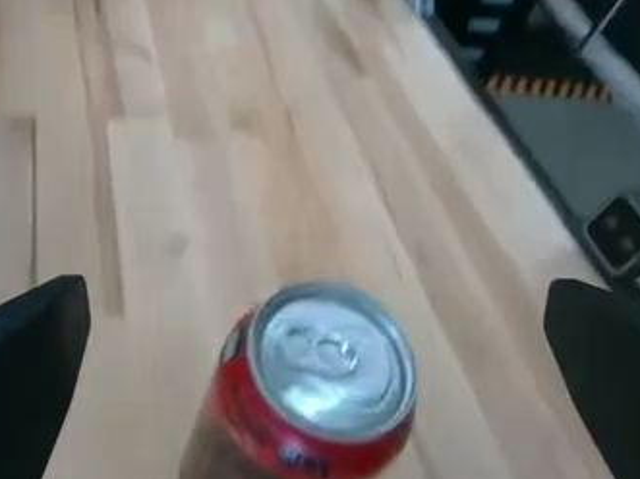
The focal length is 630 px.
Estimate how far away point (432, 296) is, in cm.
37.7
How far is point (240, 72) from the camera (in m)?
0.490
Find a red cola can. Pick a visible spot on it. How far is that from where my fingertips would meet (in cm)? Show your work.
Where the fingertips would meet: at (320, 304), depth ≈ 11.0 cm
Red cola can: at (302, 429), depth ≈ 17.4 cm
Ahead = object depth - fingertip depth = 17.4 - 11.0 = 6.4 cm
Right of the fingertips ≈ 0.1 cm
Down from the fingertips ≈ 4.6 cm
Total distance = √(ahead² + right² + down²) = √(6.4² + 0.1² + 4.6²) = 7.9 cm
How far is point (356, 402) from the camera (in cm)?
18.2
